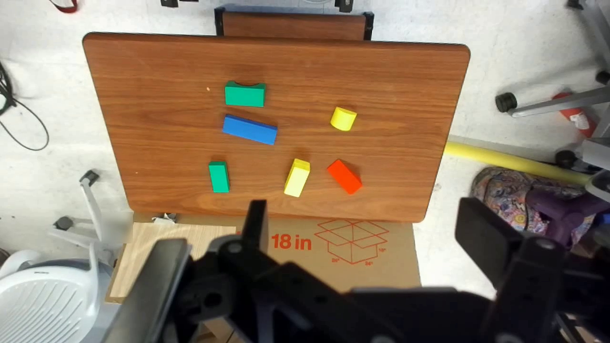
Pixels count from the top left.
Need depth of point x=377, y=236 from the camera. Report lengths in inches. Maybe 28.3 in.
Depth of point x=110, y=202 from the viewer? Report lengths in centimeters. Roughly 168.1 cm from the viewpoint.
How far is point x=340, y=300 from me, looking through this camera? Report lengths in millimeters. It's roughly 84 mm from the lens.
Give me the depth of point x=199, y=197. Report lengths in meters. Roughly 0.698 m.
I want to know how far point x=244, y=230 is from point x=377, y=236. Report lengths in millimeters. roughly 623 mm
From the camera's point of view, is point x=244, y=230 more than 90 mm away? Yes.
